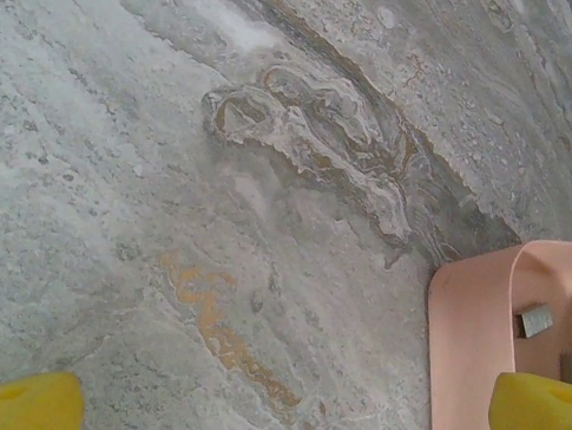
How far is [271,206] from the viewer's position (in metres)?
0.171

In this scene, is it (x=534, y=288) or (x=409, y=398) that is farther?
(x=534, y=288)

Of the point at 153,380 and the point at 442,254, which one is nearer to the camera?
the point at 153,380

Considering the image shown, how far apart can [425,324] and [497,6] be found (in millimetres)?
190

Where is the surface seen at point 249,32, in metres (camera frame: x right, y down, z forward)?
(-0.014, -0.069, 0.177)

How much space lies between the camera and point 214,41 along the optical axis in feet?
0.553

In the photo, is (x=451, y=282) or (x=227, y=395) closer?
(x=227, y=395)

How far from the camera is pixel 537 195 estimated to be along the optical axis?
261 mm

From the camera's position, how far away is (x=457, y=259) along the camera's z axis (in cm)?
21.8

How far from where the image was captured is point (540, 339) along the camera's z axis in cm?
23.9

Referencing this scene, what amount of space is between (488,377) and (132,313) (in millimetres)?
133

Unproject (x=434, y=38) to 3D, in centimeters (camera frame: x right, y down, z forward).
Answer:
(7.5, -8.9, 23.5)

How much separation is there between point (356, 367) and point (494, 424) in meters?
0.090

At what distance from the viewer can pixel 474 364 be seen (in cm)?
18.0

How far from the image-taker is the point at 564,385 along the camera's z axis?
0.082m

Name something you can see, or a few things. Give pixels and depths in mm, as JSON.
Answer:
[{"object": "table", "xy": [132, 177], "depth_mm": 146}]

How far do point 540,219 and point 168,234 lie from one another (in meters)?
0.212

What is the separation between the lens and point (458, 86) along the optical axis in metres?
0.238
